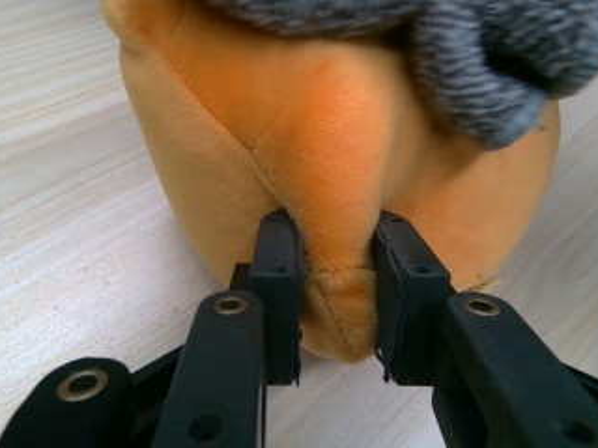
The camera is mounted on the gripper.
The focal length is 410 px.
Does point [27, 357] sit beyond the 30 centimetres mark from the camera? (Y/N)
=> N.
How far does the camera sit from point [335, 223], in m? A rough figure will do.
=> Around 0.08 metres.
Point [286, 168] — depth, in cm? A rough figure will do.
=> Around 8 centimetres.
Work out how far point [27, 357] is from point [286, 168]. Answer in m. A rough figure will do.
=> Around 0.11 metres.
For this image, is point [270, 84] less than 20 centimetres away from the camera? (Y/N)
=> Y.
